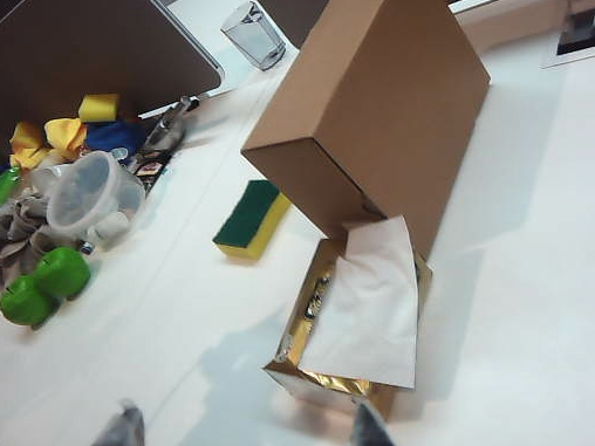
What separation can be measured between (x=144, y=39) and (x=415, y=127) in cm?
69.1

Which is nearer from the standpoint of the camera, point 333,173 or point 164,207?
point 333,173

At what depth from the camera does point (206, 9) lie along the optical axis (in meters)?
1.544

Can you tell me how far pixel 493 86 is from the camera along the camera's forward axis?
0.575 metres

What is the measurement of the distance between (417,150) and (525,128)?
119mm

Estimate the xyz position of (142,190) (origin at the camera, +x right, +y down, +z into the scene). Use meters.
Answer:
(-0.282, -0.060, 0.970)

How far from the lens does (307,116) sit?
1.339ft

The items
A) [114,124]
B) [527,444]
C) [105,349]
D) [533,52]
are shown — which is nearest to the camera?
[527,444]

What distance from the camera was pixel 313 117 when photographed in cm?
40.1

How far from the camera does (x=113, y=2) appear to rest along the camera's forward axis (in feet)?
3.047

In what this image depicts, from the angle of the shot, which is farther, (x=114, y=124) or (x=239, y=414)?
(x=114, y=124)

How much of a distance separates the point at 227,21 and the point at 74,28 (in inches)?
12.12

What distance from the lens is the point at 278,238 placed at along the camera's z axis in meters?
0.651

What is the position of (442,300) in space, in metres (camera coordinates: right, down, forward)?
(0.122, 0.065, 0.451)

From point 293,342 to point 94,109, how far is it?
2.957 ft

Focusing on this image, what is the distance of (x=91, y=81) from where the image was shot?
3.818ft

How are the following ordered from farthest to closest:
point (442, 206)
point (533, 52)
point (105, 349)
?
point (105, 349)
point (533, 52)
point (442, 206)

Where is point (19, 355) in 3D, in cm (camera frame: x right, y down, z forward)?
(-46.4, 22.0, 90.7)

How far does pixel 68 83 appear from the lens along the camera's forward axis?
120.6 centimetres

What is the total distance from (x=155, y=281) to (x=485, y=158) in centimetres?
48.7

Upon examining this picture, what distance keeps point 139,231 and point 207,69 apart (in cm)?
32.9

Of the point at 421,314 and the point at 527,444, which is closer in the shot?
the point at 527,444

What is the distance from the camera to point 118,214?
93.7 centimetres
